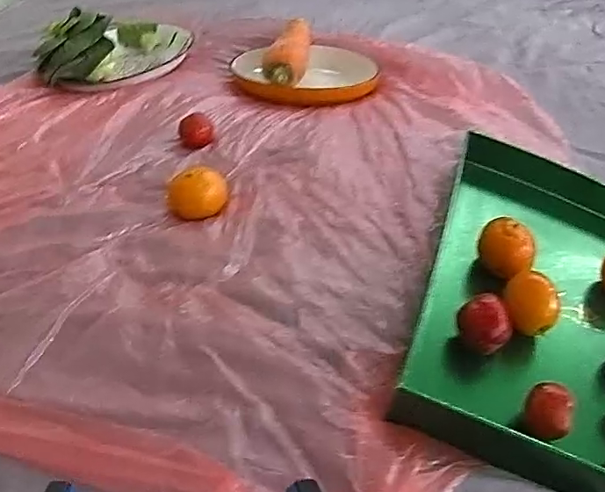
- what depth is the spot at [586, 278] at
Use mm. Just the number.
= 394
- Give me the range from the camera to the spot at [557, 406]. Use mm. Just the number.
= 272
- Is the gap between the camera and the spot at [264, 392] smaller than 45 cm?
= yes
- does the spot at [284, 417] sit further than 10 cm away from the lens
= yes
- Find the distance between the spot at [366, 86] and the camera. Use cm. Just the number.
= 58.5
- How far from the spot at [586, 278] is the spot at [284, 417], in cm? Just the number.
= 27.7
